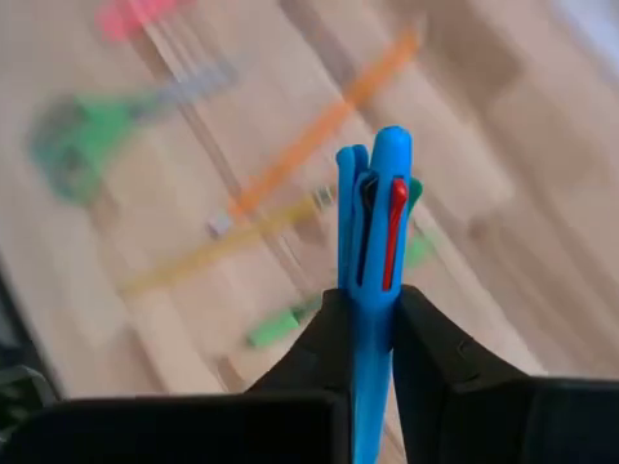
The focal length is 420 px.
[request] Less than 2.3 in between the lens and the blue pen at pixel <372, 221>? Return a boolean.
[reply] false
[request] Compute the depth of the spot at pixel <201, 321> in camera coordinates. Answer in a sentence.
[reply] From the viewpoint of this photo, the spot at pixel <201, 321> is 11.5 in away.
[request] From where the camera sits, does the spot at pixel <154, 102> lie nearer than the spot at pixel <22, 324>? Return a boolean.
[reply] true
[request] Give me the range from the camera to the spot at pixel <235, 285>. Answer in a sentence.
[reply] Relative to the camera, the spot at pixel <235, 285> sits at a depth of 11.2 in.
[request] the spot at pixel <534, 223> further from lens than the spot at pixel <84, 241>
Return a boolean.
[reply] false
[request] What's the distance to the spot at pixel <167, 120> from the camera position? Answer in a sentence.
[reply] The distance from the camera to the spot at pixel <167, 120> comes out to 12.1 in.
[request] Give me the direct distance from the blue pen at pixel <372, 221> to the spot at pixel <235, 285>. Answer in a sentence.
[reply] The distance separating the blue pen at pixel <372, 221> and the spot at pixel <235, 285> is roughly 8.2 in.
